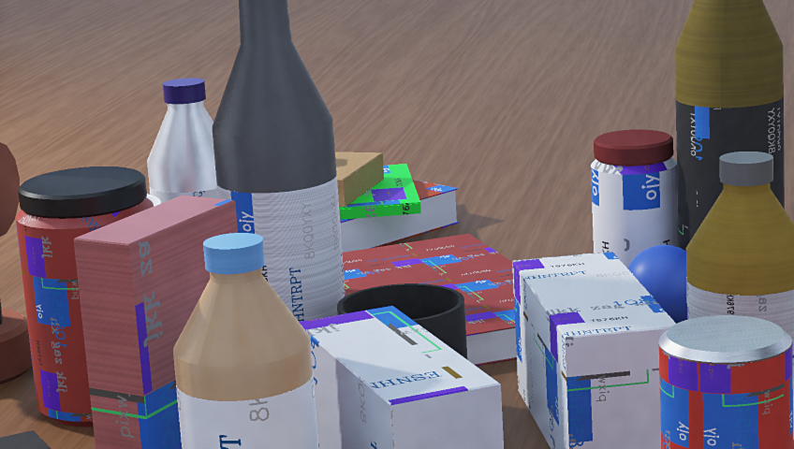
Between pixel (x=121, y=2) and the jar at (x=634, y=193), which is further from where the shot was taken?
Pixel (x=121, y=2).
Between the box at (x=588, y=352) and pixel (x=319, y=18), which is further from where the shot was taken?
Pixel (x=319, y=18).
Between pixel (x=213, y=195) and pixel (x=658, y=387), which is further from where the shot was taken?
Pixel (x=213, y=195).
